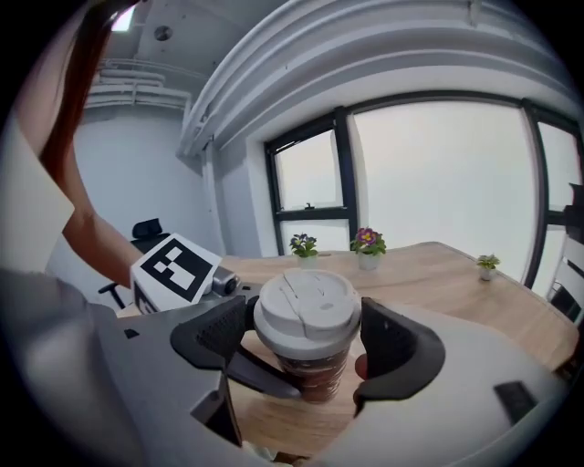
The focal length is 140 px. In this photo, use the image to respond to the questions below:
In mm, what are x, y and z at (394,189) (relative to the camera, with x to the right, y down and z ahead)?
(748, -337, 918)

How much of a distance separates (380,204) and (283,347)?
3.951 feet

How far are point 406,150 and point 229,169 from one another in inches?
74.01

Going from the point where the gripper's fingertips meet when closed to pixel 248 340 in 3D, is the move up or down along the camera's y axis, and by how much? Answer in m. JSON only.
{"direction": "down", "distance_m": 0.181}

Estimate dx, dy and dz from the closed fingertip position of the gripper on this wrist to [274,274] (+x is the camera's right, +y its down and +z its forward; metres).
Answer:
(-0.093, 0.119, 0.441)

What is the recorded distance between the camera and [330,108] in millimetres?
902

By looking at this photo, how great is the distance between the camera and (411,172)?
2.643 feet

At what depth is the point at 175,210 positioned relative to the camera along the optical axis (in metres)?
1.520

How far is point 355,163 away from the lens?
1.001m

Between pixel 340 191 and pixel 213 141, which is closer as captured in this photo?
pixel 340 191

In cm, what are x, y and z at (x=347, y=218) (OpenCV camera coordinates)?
(41.6, -12.0, 113.4)

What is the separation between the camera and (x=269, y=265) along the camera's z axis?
0.636 meters

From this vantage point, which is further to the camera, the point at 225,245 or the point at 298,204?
the point at 225,245

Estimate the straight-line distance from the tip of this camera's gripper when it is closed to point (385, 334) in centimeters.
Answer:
7.4

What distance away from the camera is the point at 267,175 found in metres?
1.522

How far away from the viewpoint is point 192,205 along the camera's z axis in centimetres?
170.3

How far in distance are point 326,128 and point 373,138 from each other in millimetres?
416

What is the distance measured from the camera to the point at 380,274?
434 millimetres

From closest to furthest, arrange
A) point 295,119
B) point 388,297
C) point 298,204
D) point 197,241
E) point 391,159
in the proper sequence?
point 388,297 < point 391,159 < point 295,119 < point 298,204 < point 197,241

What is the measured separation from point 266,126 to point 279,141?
0.265m

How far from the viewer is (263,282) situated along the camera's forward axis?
0.491 m

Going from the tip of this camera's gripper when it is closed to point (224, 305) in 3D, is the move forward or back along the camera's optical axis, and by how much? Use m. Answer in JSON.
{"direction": "back", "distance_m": 0.042}

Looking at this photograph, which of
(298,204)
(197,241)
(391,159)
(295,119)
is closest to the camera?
(391,159)

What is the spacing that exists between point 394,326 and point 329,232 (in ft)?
4.220

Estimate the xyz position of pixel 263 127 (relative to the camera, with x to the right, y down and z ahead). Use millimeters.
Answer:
(-337, -1008, 1105)

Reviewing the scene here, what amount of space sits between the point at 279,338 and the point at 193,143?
2255mm
